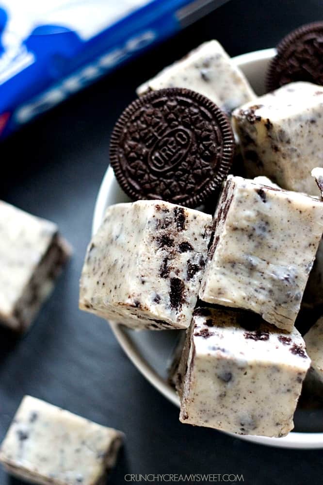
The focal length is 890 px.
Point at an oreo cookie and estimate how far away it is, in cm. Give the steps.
Pixel: (171, 147)
Edge pixels: (110, 156), (233, 138)
Size in the image = √((233 − 110)² + (156 − 138)²) = 124 px
Physical size ≈ 4.6 cm
Depth = focal length × physical size / size in the image = 890 × 4.6 / 124 = 33.0 cm
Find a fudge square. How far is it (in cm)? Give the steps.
Pixel: (146, 264)
Edge pixels: (104, 318), (190, 209)
Size in the image = √((190 − 104)² + (318 − 209)²) = 139 px
Physical size ≈ 4.7 cm
Depth = focal length × physical size / size in the image = 890 × 4.7 / 139 = 30.1 cm
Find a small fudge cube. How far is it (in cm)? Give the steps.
Pixel: (241, 374)
Edge pixels: (191, 331), (293, 423)
Size in the image = √((293 − 191)² + (423 − 331)²) = 137 px
Physical size ≈ 4.6 cm
Depth = focal length × physical size / size in the image = 890 × 4.6 / 137 = 29.9 cm
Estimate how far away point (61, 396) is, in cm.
40.9
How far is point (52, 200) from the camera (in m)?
0.430
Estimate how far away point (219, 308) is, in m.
0.306
